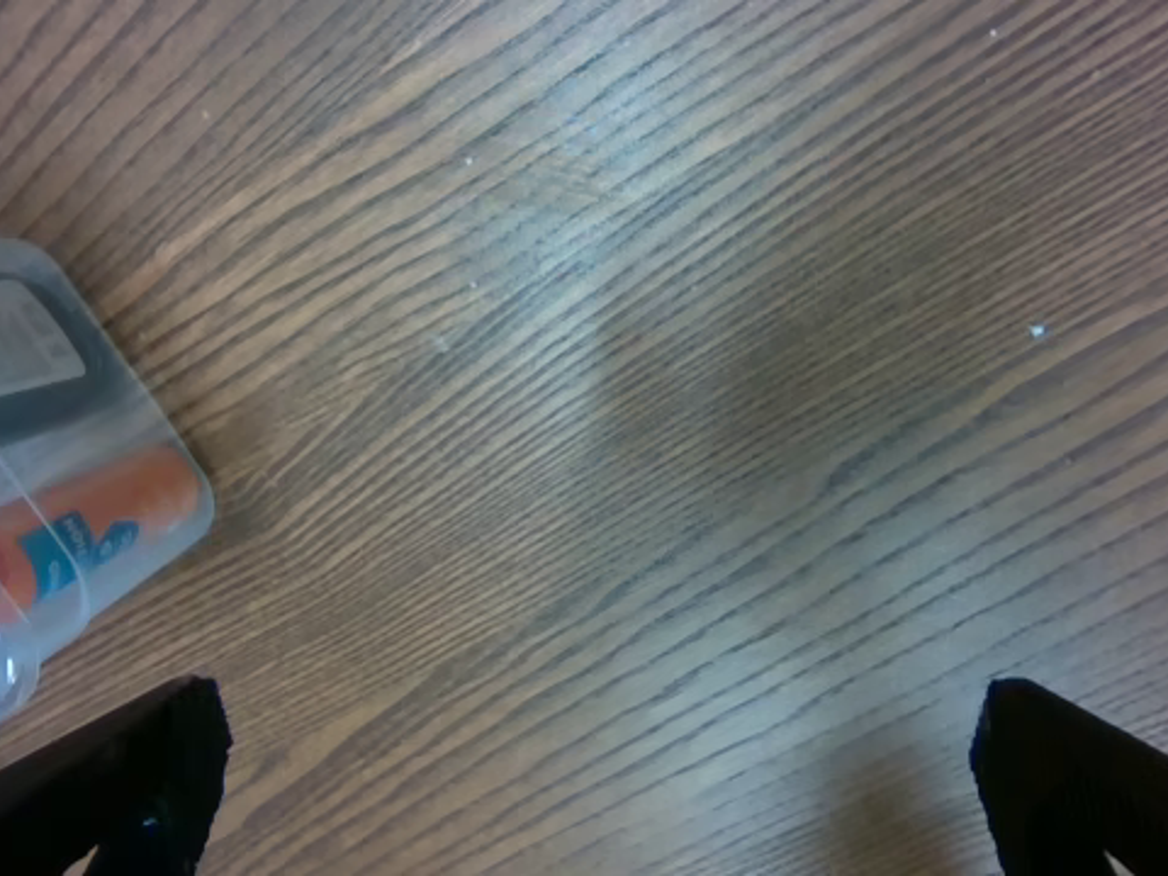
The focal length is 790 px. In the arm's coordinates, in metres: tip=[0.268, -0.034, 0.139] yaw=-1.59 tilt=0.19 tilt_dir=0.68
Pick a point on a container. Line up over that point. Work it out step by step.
Container: at (15, 495)
Spot straight below the gripper: (653, 412)
Gap right in the image ≈ -0.160 m
Gap up in the image ≈ -0.012 m
Image right, in the arm's axes = (cos(yaw), sin(yaw)) = (cos(-1.59), sin(-1.59)) = (-0.019, -1.000)
Image up, in the arm's axes = (-sin(yaw), cos(yaw)) = (1.000, -0.019)
Move = gap right · image right + gap up · image up = -0.160 · (-0.019, -1.000) + (-0.012) · (1.000, -0.019) = (-0.009, 0.160) m
Goal = tip + move = (0.268, -0.034) + (-0.009, 0.160) = (0.259, 0.126) m
Distance to move = √((-0.009)² + 0.160²) = 0.160 m
Lined up before moving (within 0.02 m)? 0.160 ≥ 0.02, so no
